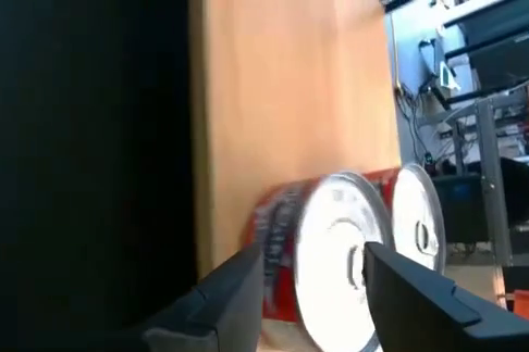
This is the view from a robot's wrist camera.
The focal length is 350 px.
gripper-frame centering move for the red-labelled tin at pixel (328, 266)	right by 0.3 in, then down by 0.9 in
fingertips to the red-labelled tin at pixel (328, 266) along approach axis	1.2 in
